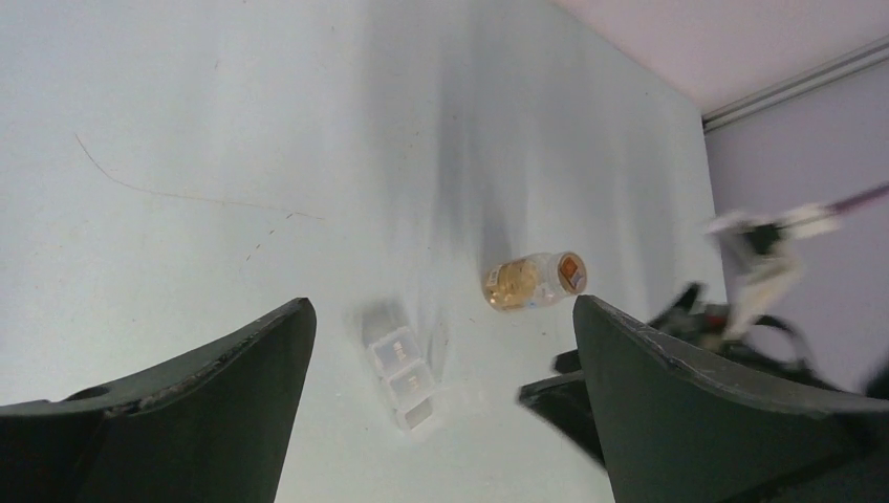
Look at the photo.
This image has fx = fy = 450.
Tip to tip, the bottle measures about 0.102 m.
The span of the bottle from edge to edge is 0.047 m.
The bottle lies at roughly 0.393 m from the camera.
